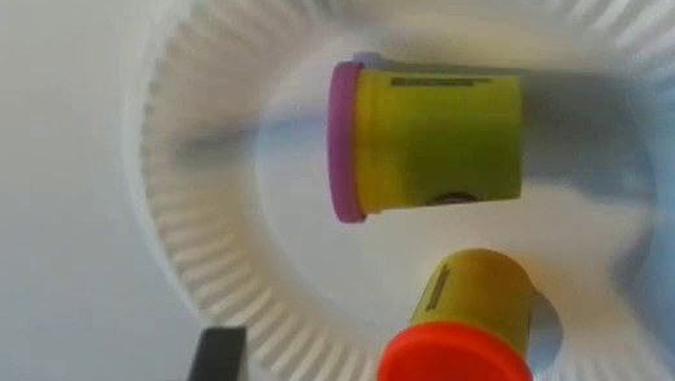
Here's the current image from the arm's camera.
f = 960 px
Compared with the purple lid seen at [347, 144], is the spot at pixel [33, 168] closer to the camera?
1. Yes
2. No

2. No

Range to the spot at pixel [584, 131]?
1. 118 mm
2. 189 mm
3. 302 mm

3. 302 mm

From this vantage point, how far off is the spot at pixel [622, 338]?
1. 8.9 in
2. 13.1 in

2. 13.1 in

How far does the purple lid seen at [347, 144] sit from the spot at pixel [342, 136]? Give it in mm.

3 mm

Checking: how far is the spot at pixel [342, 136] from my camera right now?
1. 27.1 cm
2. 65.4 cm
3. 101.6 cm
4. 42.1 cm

1. 27.1 cm

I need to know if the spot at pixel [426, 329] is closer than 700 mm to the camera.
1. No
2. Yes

2. Yes

